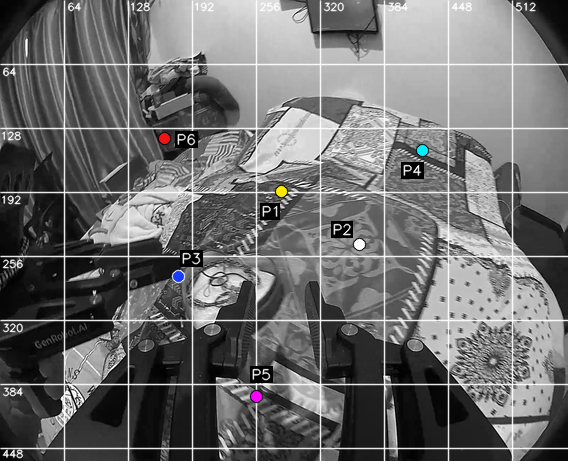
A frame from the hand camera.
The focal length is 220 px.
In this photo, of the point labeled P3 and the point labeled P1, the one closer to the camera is the point labeled P3.
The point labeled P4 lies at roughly 48.3 centimeters from the camera.
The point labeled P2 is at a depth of 23.9 centimeters.
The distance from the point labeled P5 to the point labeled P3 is 17.6 centimeters.
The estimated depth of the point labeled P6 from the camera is 148.6 centimeters.
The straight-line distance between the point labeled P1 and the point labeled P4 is 46.3 centimeters.
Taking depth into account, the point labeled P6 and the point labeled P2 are 178.1 centimeters apart.
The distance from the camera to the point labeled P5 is 15.1 centimeters.
